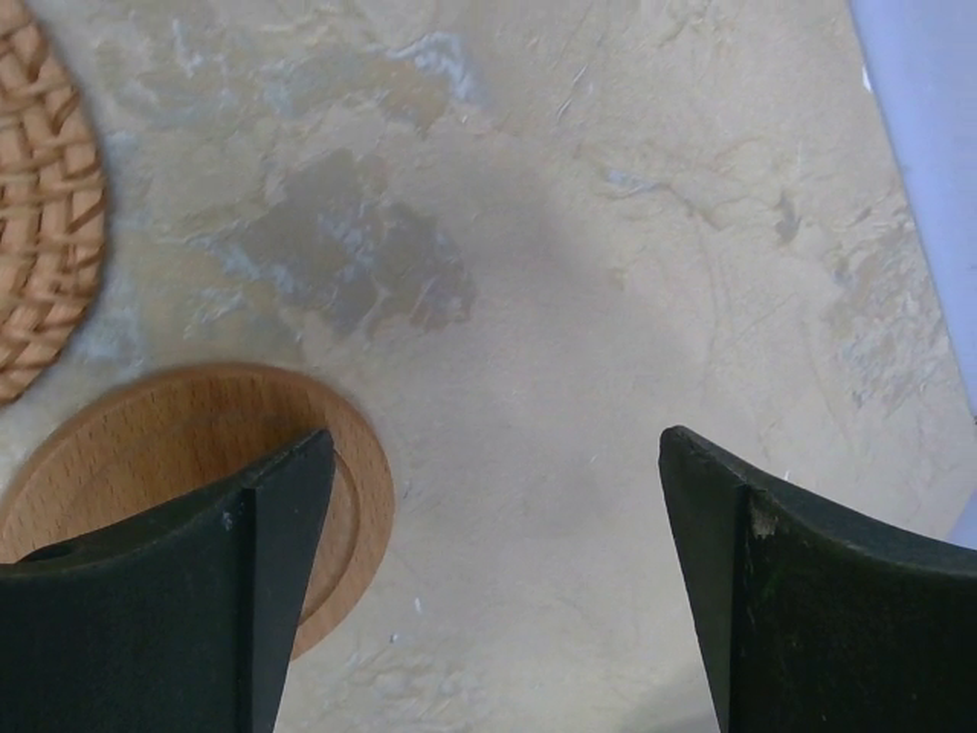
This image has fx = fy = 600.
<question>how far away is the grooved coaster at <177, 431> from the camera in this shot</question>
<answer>approximately 0.135 metres</answer>
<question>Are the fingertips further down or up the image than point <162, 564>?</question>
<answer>up</answer>
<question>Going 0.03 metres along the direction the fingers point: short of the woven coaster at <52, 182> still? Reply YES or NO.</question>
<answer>NO</answer>
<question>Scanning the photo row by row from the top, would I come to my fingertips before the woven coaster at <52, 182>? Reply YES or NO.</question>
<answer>NO</answer>
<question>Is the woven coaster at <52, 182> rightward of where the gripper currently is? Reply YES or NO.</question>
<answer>NO</answer>
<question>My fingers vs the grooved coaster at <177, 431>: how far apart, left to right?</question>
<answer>left 0.072 metres</answer>
